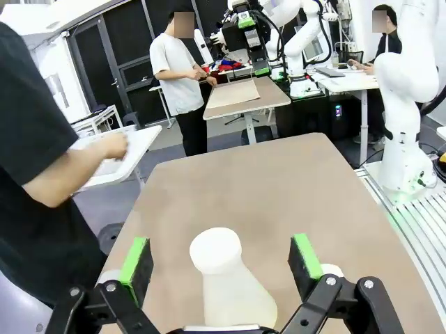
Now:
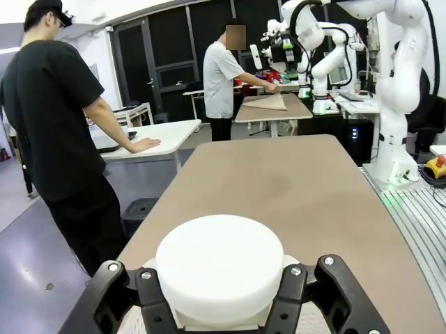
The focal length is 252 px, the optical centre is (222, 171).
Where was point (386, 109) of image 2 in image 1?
[392, 97]
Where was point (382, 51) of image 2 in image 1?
[355, 18]
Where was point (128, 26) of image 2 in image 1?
[84, 27]
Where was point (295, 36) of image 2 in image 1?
[258, 8]
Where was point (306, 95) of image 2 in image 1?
[280, 76]
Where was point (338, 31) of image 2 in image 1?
[309, 1]
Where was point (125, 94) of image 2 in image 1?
[90, 99]
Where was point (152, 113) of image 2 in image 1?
[121, 114]
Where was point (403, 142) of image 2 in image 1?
[417, 139]
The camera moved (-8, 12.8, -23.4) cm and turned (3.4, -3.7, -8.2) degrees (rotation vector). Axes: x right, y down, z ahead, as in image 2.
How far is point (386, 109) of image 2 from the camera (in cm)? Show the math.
Same point in image 1: (392, 97)
Lens distortion: too large to triangulate
Depth by eye ≈ 76.9 cm
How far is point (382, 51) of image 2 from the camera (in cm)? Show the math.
Same point in image 1: (355, 18)
Lens distortion: too large to triangulate
Depth by eye ≈ 346.6 cm
